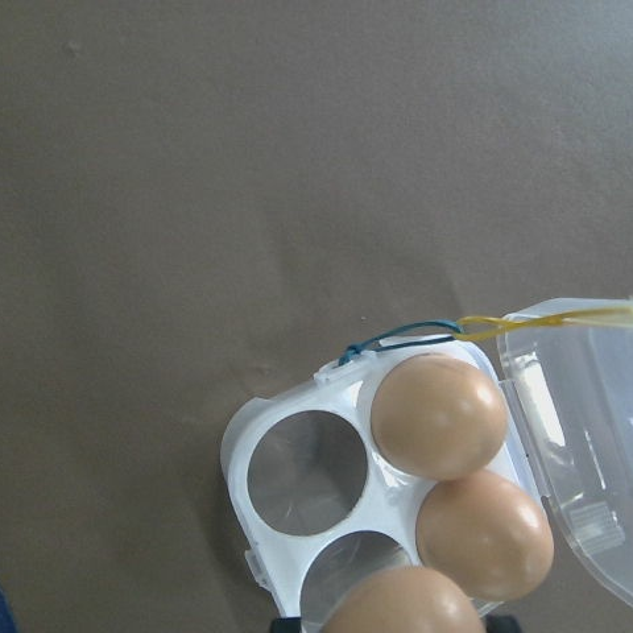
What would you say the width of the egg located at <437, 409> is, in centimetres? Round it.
I'd put it at 5 centimetres.

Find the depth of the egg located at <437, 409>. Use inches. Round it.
Somewhere near 8 inches.

